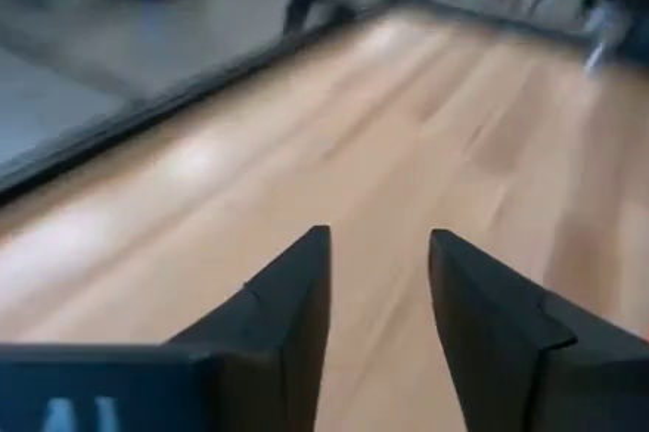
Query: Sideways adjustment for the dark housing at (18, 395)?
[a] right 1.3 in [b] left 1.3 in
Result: [b] left 1.3 in
